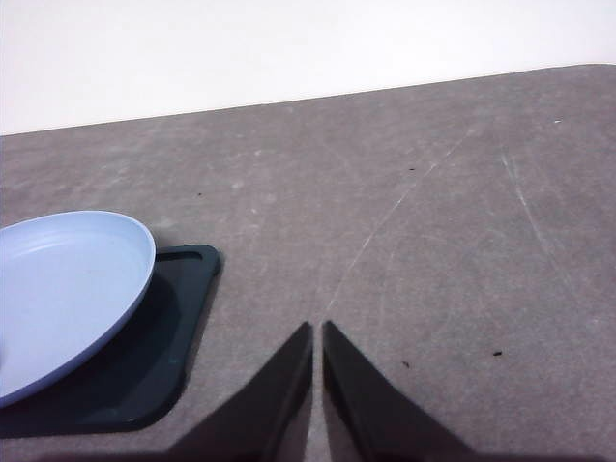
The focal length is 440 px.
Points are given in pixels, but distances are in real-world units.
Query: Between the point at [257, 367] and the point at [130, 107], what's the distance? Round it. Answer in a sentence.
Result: The distance separating the point at [257, 367] and the point at [130, 107] is roughly 56 centimetres.
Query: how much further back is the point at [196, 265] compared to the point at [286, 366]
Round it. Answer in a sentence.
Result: Subtracting the depth of the point at [286, 366] from that of the point at [196, 265] gives 25 centimetres.
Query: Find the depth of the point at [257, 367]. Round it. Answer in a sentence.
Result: Seen from the camera, the point at [257, 367] lies at a depth of 26 centimetres.
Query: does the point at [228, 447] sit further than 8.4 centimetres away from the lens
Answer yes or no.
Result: No.
